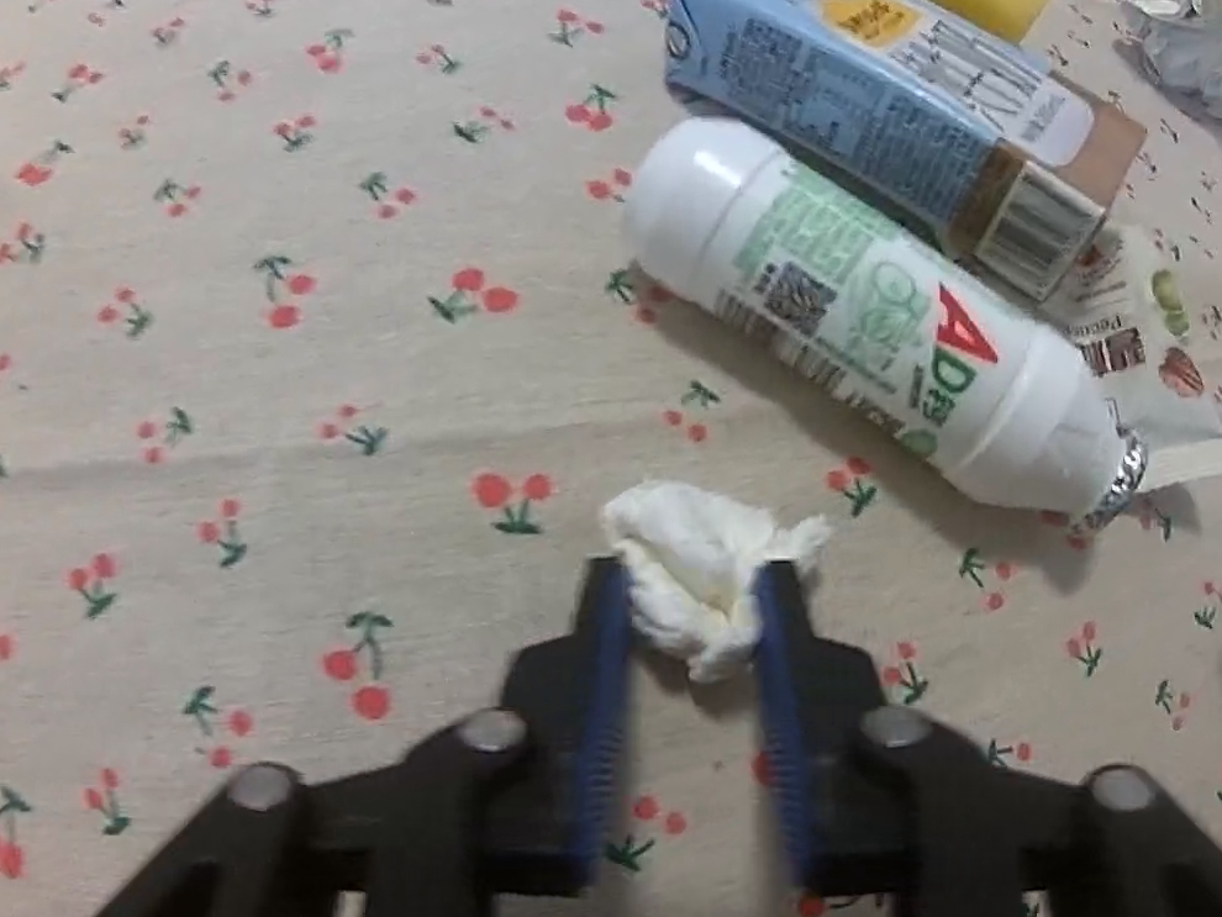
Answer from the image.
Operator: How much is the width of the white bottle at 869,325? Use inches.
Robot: 1.3 inches
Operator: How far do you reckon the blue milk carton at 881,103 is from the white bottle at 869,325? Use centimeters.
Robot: 5.8 centimeters
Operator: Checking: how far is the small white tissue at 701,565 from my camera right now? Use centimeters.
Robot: 12.5 centimeters
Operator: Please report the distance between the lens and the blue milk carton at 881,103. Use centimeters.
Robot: 15.7 centimeters
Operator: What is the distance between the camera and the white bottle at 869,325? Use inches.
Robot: 5.3 inches
